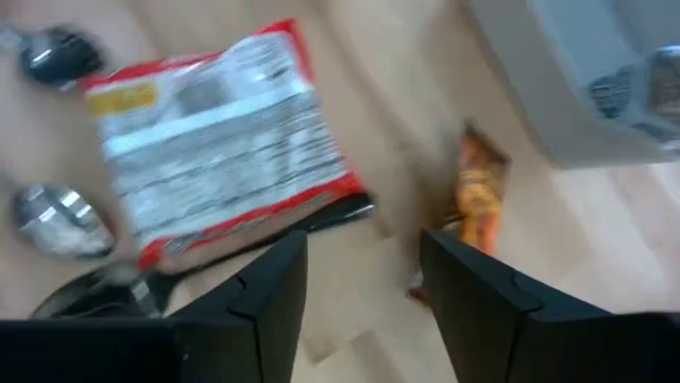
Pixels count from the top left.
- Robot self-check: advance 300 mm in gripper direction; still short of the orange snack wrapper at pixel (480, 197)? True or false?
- false
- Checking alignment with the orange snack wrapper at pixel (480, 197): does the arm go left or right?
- right
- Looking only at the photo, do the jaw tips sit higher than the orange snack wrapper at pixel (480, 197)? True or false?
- false
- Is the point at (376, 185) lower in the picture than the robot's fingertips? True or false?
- false
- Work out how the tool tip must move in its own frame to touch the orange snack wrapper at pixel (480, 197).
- 80 mm right, 26 mm down, 109 mm forward
